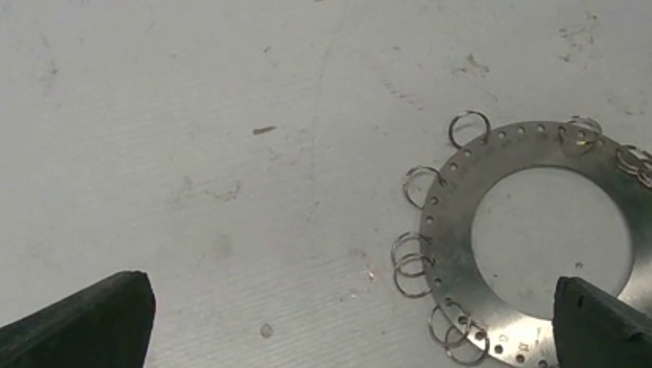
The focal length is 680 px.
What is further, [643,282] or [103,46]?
[103,46]

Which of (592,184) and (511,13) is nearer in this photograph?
(592,184)

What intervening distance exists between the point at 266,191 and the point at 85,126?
0.352 feet

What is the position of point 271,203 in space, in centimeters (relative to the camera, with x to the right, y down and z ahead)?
(-2.8, 1.1, 36.7)

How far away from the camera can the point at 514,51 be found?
0.39m

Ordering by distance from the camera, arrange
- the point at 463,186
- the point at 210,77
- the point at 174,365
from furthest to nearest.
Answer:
the point at 210,77 > the point at 463,186 > the point at 174,365

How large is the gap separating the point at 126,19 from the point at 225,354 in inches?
7.98

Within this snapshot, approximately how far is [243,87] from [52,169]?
111mm

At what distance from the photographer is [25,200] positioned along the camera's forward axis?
37.2 cm

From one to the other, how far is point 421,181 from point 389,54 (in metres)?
0.08

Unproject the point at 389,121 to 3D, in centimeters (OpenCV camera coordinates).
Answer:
(3.6, -3.4, 38.1)

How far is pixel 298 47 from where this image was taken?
398mm

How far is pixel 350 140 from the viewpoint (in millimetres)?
378

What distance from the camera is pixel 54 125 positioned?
0.39 meters

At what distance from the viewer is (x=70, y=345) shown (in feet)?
0.36

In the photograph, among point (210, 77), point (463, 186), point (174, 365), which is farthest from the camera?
point (210, 77)

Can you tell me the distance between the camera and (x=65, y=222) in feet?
1.20

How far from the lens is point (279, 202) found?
368 millimetres

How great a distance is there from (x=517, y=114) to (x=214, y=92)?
0.560 feet

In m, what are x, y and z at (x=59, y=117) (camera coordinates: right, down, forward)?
(-0.146, -0.036, 0.387)

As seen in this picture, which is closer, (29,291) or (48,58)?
(29,291)

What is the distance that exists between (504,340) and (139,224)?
199 mm

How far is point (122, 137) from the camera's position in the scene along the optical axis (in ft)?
1.25
